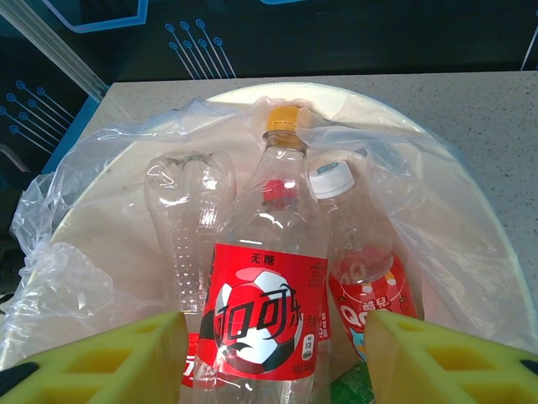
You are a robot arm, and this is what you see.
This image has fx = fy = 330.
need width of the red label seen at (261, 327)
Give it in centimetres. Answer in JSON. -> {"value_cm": 6.3}
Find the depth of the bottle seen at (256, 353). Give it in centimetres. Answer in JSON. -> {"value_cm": 16.5}
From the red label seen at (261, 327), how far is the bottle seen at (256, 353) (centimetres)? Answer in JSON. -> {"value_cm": 1.2}
